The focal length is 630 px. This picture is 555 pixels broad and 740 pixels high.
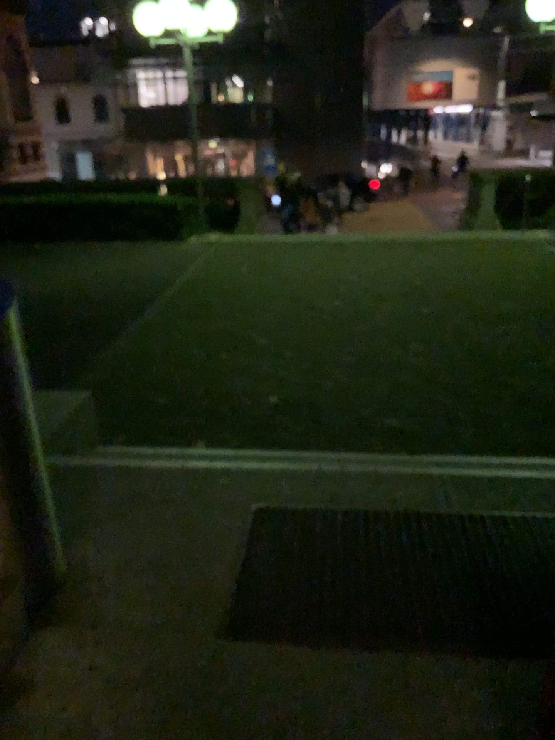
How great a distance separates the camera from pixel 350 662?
178 centimetres

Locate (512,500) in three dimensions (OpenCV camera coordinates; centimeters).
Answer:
(95, 56, 253)

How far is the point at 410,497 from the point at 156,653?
1.21 m

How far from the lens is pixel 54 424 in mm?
3389

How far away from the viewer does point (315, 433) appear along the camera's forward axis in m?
4.07

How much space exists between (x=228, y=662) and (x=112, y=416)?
9.06ft

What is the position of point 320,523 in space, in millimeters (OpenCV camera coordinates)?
(173, 626, 2432)

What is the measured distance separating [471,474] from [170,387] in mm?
2653

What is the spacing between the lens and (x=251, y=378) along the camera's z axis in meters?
4.93

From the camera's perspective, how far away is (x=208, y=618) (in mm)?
1979

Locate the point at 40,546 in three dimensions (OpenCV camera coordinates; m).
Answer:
(-0.78, 0.61, 2.06)

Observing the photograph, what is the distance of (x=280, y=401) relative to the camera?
4527 mm

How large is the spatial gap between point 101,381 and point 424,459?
9.47 feet

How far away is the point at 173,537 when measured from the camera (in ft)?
7.87

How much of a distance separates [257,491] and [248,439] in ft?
4.25

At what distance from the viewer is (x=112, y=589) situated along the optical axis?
2.13 meters

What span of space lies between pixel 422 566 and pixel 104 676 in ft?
3.53

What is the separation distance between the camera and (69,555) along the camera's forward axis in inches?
91.0
